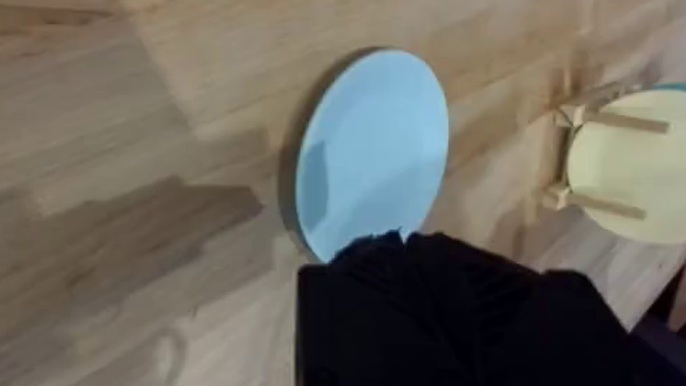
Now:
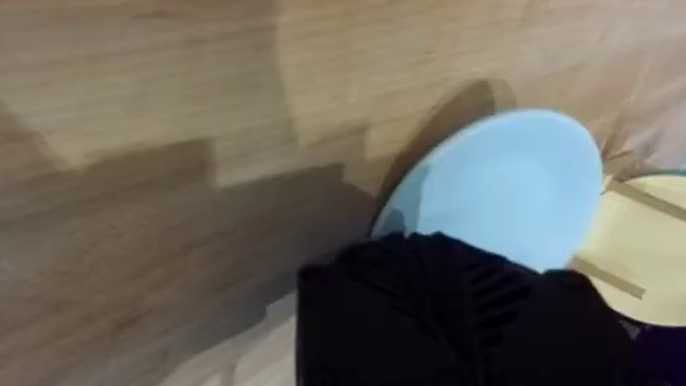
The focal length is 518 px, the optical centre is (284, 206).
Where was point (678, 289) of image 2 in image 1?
[680, 201]
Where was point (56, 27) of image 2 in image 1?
out of view
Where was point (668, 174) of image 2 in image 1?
[636, 92]
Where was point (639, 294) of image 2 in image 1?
[641, 215]
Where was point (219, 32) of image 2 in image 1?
[77, 57]
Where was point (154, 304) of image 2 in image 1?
[95, 262]
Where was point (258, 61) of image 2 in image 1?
[118, 71]
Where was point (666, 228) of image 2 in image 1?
[651, 144]
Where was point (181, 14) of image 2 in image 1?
[42, 52]
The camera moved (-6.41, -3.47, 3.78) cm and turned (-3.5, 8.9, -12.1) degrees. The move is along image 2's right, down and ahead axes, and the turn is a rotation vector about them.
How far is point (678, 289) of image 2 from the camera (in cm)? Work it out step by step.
In image 1: (680, 201)
Lens distortion: small
With the camera's turn undone = (680, 201) rotated by (3.5, -8.9, 12.1) degrees = (561, 239)
Disparity in x = 561 − 678 = -117 px
Pixels from centre = 561 − 284 = 277 px
Depth = (focal length × move right − pixels from centre × move ahead) / disparity = (518 × (-6.41) − 277 × 3.78) / (-117) = (-3320.38 − 1047.06) / (-117) = -4367.44 / (-117) = 37.3 cm
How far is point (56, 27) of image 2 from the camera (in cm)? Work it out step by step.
In image 1: out of view, so can't triangulate
Estimated depth ≈ 9.0 cm
